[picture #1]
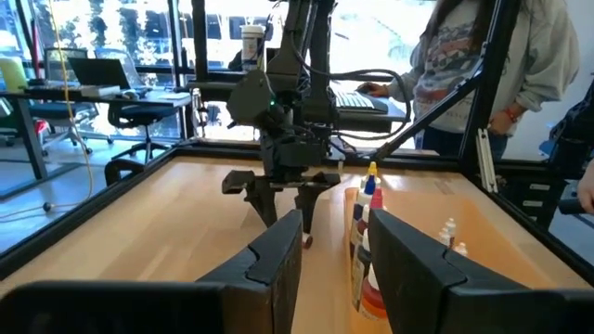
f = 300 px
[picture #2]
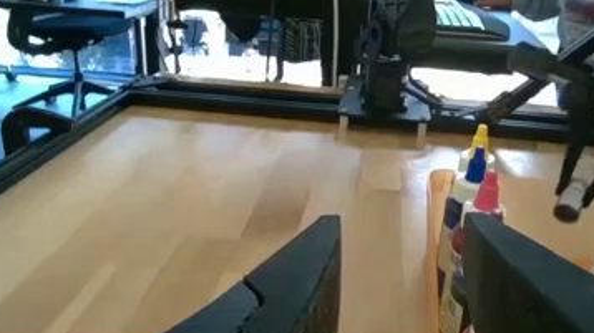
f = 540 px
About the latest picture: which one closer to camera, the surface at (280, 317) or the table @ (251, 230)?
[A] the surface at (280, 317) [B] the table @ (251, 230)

A

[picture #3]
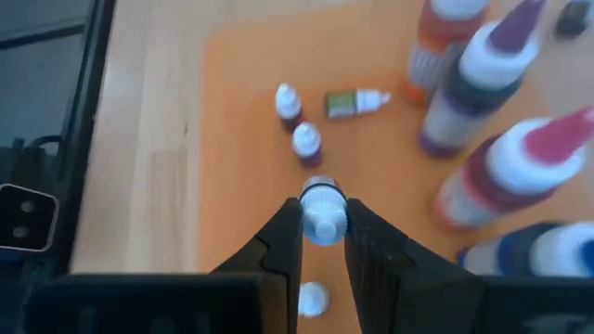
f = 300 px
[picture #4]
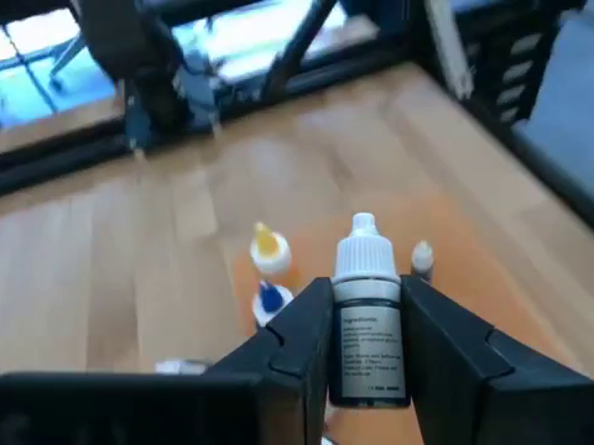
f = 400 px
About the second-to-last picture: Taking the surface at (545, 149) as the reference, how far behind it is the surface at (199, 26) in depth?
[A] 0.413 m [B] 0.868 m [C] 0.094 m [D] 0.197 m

D

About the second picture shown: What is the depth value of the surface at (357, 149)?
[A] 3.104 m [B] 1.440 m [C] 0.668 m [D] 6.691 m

C

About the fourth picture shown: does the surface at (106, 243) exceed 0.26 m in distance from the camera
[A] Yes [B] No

A

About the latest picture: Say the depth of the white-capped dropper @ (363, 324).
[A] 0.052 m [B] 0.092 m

B

